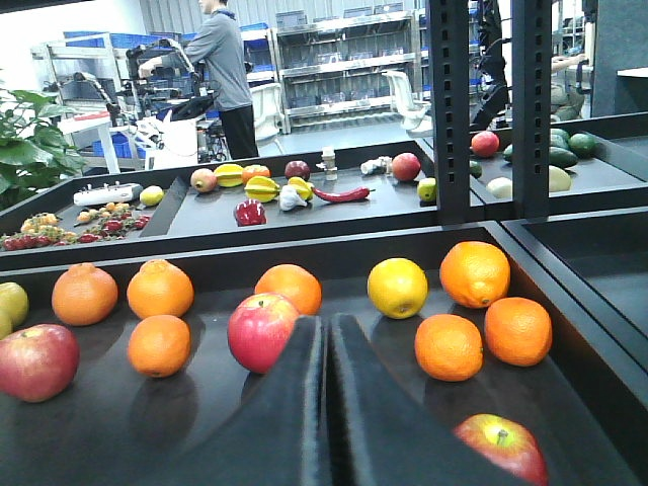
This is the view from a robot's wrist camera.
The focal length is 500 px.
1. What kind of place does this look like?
An indoor lab or workshop
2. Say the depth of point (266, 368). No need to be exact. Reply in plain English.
Looking through the camera, point (266, 368) is about 0.60 m away.
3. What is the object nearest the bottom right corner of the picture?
It is a red apple with a yellowish patch around its stem.
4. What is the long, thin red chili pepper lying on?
A black tray or shelf
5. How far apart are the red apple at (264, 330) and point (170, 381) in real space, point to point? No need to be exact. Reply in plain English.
The estimated distance from point (170, 381) to the red apple at (264, 330) is 0.15 m.
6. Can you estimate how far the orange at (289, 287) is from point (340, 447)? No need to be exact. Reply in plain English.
The straight-line distance between point (340, 447) and the orange at (289, 287) is 0.60 m.
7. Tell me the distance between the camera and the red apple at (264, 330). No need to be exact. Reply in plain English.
In this image, the depth of the red apple at (264, 330) is roughly 0.58 m.
